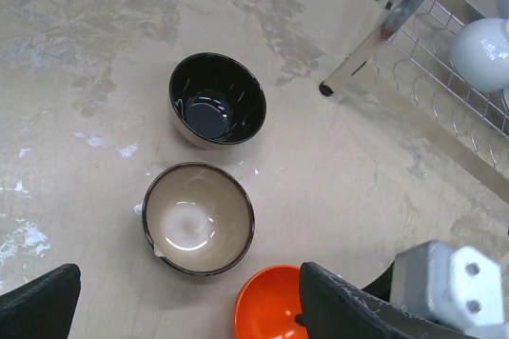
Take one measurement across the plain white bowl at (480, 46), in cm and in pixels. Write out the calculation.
Real size ≈ 10.3 cm
Edges: (479, 20), (479, 89)
Apparent size = 89 - 20 = 69 px
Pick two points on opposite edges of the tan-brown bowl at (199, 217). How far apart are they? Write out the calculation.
Real size ≈ 11.0 cm
Edges: (198, 163), (198, 274)
Apparent size = 274 - 163 = 111 px
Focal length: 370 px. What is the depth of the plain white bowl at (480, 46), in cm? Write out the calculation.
Distance = focal length · real size / apparent size = 370 · 10.3 / 69 = 55.2 cm
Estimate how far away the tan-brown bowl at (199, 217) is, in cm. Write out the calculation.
Distance = focal length · real size / apparent size = 370 · 11.0 / 111 = 36.7 cm
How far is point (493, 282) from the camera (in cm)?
17.4
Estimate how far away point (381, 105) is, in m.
0.571
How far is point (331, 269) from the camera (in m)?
0.454
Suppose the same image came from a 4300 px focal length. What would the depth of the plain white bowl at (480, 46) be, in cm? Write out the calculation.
Distance = focal length · real size / apparent size = 4300 · 10.3 / 69 = 641.9 cm
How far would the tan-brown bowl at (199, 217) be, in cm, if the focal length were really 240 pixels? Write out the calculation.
Distance = focal length · real size / apparent size = 240 · 11.0 / 111 = 23.8 cm
